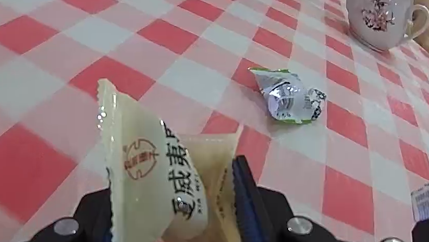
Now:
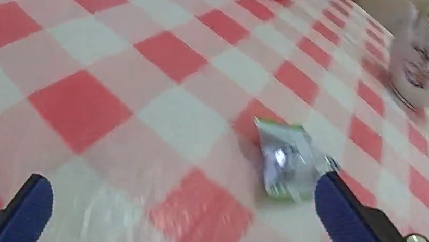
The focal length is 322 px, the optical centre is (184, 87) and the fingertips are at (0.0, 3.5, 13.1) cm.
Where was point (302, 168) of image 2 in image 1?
[298, 98]
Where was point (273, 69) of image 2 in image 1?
[251, 35]
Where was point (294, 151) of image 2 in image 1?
[288, 84]
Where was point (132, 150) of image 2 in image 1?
[163, 106]
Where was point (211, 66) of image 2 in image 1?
[202, 39]
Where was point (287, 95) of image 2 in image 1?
[268, 53]
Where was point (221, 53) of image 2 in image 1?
[206, 29]
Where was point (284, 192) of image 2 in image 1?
[288, 117]
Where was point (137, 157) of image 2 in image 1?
[168, 111]
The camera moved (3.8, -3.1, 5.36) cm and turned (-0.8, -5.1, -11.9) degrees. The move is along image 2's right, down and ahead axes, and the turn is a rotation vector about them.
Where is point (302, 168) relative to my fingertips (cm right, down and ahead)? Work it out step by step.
Match in image 1: (298, 98)
Lens distortion: too large to triangulate
Depth by eye ≈ 22.0 cm
Right of the camera ≈ 8.6 cm
Down from the camera ≈ 6.0 cm
From the fingertips = (right, down, depth) − fingertips = (8.6, 6.0, 22.0) − (0.0, 3.5, 13.1) = (8.6, 2.5, 8.9) cm
Between the fingers? no
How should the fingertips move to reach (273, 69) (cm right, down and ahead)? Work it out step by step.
Match in image 1: (251, 35)
Lens distortion: small
With the camera's turn undone = (251, 35) rotated by (0.8, 5.1, 11.9) degrees = (292, 47)
Disparity in y = 47 − 69 = -22 px
Pixels from centre = 47 − 87 = -40 px
Depth = (focal length × move down − pixels from centre × move ahead) ÷ disparity = (322 × (-3.1) − (-40) × 5.36) ÷ (-22) = (-998.2 − (-214.4)) ÷ (-22) = -783.8 ÷ (-22) = 35.6 cm
Right of the camera ≈ 10.1 cm
Down from the camera ≈ -2.1 cm
From the fingertips = (right, down, depth) − fingertips = (10.1, -2.1, 35.6) − (0.0, 3.5, 13.1) = (10.1, -5.6, 22.5) cm
Between the fingers? no
